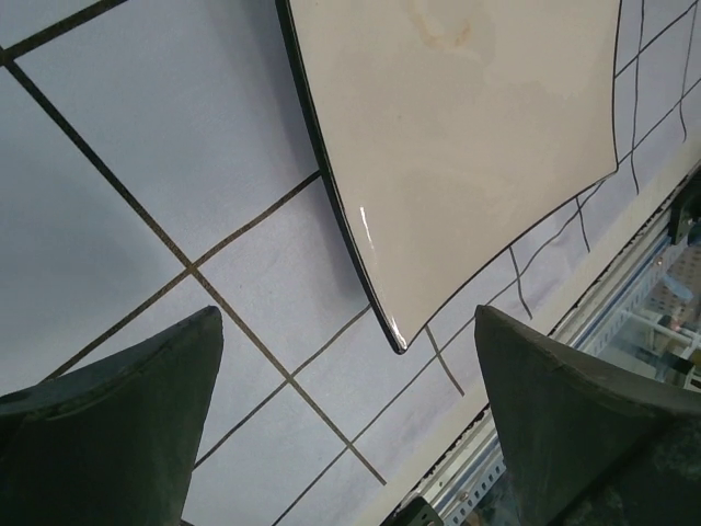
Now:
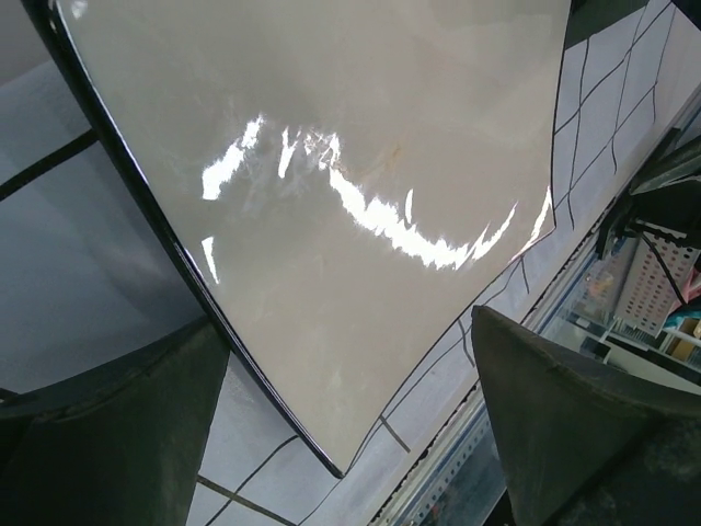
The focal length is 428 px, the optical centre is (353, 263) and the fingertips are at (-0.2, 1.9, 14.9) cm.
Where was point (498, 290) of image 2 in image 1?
[554, 235]
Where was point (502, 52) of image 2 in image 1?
out of view
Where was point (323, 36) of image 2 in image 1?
out of view
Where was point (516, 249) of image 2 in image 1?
[573, 187]
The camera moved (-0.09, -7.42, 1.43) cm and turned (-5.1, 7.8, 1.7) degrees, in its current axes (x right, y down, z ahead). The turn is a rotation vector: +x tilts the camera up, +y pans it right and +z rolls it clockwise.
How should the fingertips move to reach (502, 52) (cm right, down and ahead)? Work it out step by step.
Same point in image 1: out of view, so can't triangulate
Depth by eye ≈ 20.1 cm
Right of the camera ≈ 7.0 cm
Down from the camera ≈ -10.1 cm
From the fingertips = (right, down, depth) − fingertips = (7.0, -10.1, 20.1) − (-0.2, 1.9, 14.9) = (7.2, -12.0, 5.2) cm
Between the fingers? no
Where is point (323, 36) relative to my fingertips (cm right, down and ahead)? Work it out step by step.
Same point in image 1: out of view, so can't triangulate
Depth by eye ≈ 13.1 cm
Right of the camera = (x − centre x) × depth ÷ focal length = (323 − 353) × 13.1 ÷ 428 = -0.9 cm
Down from the camera = (y − centre y) × depth ÷ focal length = (36 − 263) × 13.1 ÷ 428 = -6.9 cm
From the fingertips = (right, down, depth) − fingertips = (-0.9, -6.9, 13.1) − (-0.2, 1.9, 14.9) = (-0.7, -8.8, -1.8) cm
Between the fingers? no
